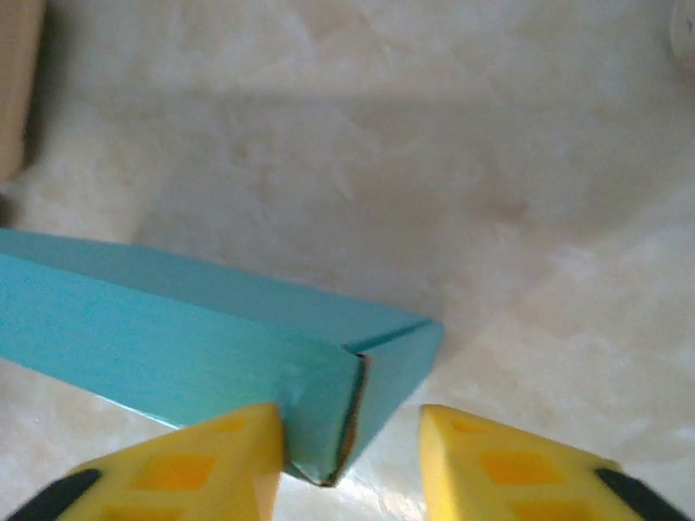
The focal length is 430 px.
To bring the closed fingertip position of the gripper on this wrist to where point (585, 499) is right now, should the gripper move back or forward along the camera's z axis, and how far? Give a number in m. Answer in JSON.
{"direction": "back", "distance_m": 0.036}

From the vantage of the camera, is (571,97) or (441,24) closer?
(571,97)

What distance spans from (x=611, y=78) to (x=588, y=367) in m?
0.128

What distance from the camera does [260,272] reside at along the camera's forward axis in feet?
0.788

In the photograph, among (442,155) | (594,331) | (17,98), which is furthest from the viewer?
(17,98)

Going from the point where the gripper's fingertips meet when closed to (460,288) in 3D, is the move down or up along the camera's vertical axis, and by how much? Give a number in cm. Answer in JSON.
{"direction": "up", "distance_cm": 2.4}

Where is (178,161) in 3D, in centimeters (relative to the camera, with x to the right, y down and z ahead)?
(-10.4, -6.4, 26.2)

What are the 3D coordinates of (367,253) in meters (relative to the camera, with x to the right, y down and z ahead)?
(0.010, -0.006, 0.221)

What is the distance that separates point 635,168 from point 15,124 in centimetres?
36.9

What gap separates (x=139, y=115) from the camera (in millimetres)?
274

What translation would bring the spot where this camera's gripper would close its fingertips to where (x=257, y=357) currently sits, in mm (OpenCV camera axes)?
(-21, -14, 5)

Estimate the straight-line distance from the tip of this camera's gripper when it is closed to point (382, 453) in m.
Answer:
0.135

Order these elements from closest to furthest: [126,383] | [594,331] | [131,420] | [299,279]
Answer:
[126,383], [594,331], [299,279], [131,420]

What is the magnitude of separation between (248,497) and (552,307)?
0.540ft

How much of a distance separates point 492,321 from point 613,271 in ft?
0.181

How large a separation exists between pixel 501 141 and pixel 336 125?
0.280 ft

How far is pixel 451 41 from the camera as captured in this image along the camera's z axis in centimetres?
21.1

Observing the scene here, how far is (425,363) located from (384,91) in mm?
138

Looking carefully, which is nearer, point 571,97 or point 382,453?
point 571,97

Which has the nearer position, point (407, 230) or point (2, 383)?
point (407, 230)

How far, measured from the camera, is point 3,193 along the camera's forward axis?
12.37 inches

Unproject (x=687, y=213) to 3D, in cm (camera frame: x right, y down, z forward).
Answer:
(14.2, -2.2, 17.6)

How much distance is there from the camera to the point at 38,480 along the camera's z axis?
0.950 ft

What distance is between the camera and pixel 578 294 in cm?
18.8

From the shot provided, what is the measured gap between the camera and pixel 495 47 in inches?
8.01

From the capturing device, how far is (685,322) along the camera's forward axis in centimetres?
17.5

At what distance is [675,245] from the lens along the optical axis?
17.7 cm
